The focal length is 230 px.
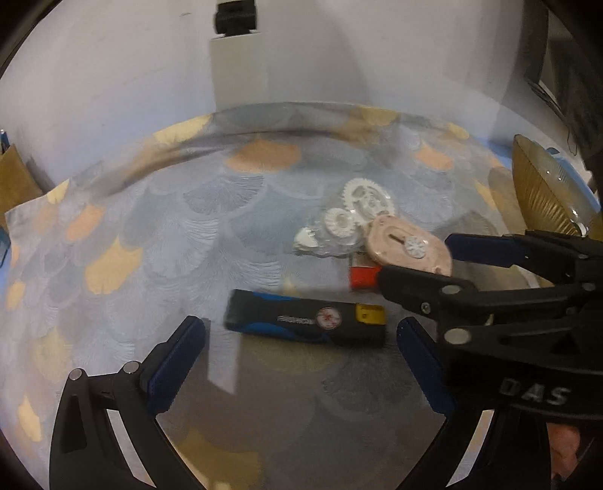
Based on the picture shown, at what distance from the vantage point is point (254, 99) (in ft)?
0.496

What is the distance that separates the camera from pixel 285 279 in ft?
0.413

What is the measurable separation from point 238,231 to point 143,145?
124 mm

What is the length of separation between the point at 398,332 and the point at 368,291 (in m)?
0.030

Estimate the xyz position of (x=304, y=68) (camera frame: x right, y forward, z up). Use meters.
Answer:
(0.007, 0.195, 0.201)

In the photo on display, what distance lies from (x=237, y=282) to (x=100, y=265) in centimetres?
11.5

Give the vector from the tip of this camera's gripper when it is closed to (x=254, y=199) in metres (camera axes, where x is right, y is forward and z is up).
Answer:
(-0.028, 0.013, 0.068)

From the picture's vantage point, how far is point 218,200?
0.142 meters

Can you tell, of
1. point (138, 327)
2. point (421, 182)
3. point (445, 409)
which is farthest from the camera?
point (421, 182)

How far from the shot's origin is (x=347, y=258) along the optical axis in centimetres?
13.5

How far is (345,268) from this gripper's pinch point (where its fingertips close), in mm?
37

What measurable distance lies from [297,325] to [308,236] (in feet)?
0.164

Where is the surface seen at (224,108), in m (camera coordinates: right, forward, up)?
(-0.059, 0.152, 0.114)

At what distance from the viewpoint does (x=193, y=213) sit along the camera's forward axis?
0.451 feet

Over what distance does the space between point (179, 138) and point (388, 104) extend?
254 millimetres

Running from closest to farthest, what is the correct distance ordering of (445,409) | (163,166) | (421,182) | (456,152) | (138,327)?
(445,409)
(138,327)
(163,166)
(421,182)
(456,152)

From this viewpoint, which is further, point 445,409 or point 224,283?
point 224,283

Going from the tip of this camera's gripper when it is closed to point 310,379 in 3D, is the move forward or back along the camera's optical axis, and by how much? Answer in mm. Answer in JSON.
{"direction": "back", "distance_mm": 31}

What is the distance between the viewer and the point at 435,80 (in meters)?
0.209

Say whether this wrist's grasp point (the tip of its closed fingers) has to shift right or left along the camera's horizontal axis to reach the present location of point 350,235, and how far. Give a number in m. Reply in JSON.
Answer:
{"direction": "right", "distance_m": 0.028}

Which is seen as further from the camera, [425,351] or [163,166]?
[163,166]

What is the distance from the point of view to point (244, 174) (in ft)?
0.510

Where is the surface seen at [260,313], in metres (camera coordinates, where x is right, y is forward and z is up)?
(-0.018, 0.107, -0.029)

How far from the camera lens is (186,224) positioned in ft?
0.443

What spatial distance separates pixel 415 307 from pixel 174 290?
4.90 inches

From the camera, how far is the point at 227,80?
0.134m

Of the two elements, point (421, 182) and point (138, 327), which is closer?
point (138, 327)
